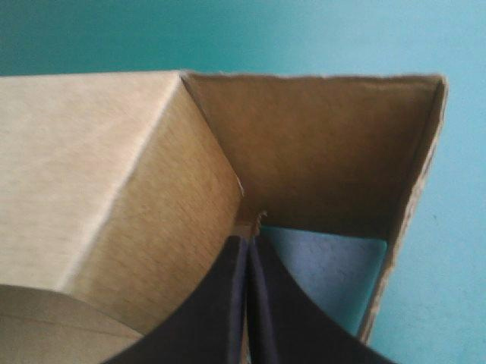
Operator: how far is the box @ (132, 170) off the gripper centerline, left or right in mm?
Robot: left 40 millimeters
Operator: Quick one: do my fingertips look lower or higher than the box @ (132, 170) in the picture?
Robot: lower
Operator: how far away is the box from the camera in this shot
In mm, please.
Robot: 134 millimeters
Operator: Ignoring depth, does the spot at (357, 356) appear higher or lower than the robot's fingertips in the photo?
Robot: lower
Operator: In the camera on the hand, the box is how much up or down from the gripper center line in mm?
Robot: up 24 millimeters
